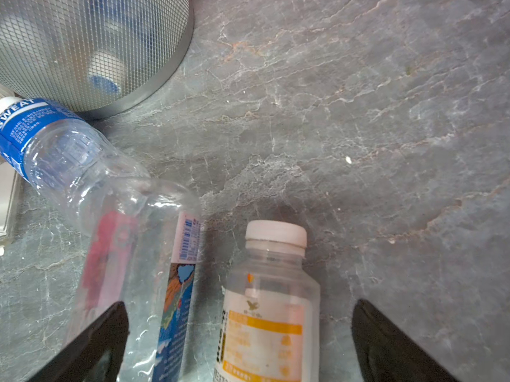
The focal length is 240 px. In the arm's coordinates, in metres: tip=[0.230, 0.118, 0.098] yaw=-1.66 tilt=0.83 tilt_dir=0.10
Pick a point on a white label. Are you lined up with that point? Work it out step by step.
White label: pixel (258, 367)
Going straight down, the gripper lands at: (248, 303)
Error right in the picture: about 0.005 m
Error up in the picture: about -0.026 m
Picture right, in the arm's axes = (cos(yaw), sin(yaw)) = (cos(-1.66), sin(-1.66)) = (-0.089, -0.996)
Picture up, in the arm's axes = (-sin(yaw), cos(yaw)) = (0.996, -0.089)
Move = error right * picture right + error up * picture up = 0.005 * (-0.089, -0.996) + (-0.026) * (0.996, -0.089) = (-0.026, -0.003) m
Target = tip + move = (0.230, 0.118) + (-0.026, -0.003) = (0.204, 0.115) m
Distance to move = sqrt((-0.026)^2 + (-0.003)^2) = 0.026 m
Lined up (within 0.02 m)? 0.026 >= 0.02, so no
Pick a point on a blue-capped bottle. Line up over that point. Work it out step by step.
Blue-capped bottle: pixel (139, 213)
Going straight down, the gripper lands at: (248, 303)
Error right in the picture: about -0.069 m
Error up in the picture: about 0.048 m
Picture right, in the arm's axes = (cos(yaw), sin(yaw)) = (cos(-1.66), sin(-1.66)) = (-0.089, -0.996)
Picture up, in the arm's axes = (-sin(yaw), cos(yaw)) = (0.996, -0.089)
Move = error right * picture right + error up * picture up = -0.069 * (-0.089, -0.996) + 0.048 * (0.996, -0.089) = (0.054, 0.064) m
Target = tip + move = (0.230, 0.118) + (0.054, 0.064) = (0.284, 0.182) m
Distance to move = sqrt(0.054^2 + 0.064^2) = 0.084 m
Already lined up (within 0.02 m)? 0.084 >= 0.02, so no
